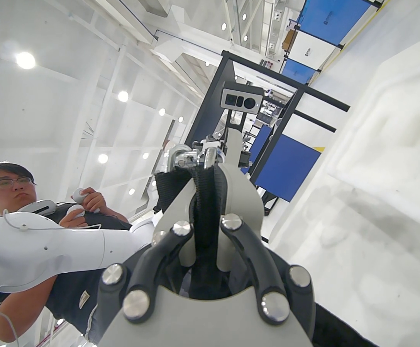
The distance between the camera and the spot at <280, 33> comes out to 499 cm.
In this image, the depth of the spot at <254, 222> is roughly 10 cm.
The distance between the lens and the spot at <48, 192> is 341 cm.
Looking through the camera, the spot at <225, 29> is about 470 cm away.
Between the spot at <45, 118> and the spot at <80, 176>, the greater distance from the camera belongs to the spot at <80, 176>.
Measured from the camera, the spot at <40, 227> is 34 cm away.
